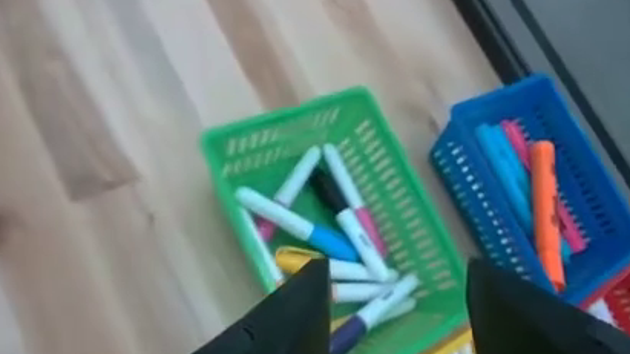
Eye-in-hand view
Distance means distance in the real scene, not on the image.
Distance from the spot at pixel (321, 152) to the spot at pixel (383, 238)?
About 0.072 m.
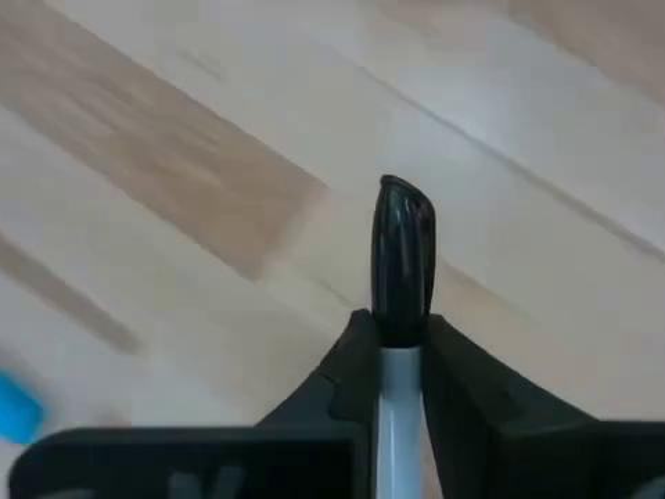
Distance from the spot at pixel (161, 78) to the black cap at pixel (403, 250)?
About 0.134 m.
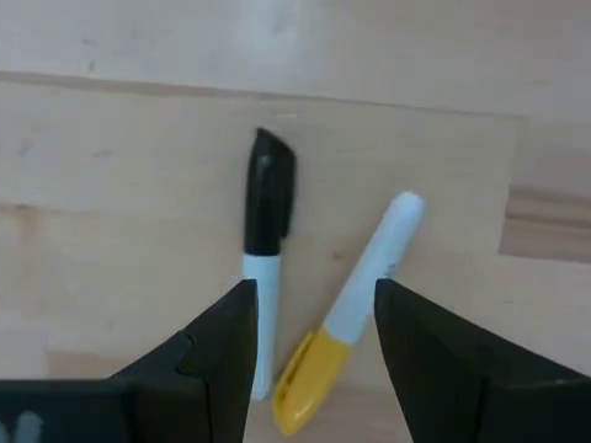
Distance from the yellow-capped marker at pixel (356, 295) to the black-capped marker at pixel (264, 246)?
About 0.033 m.
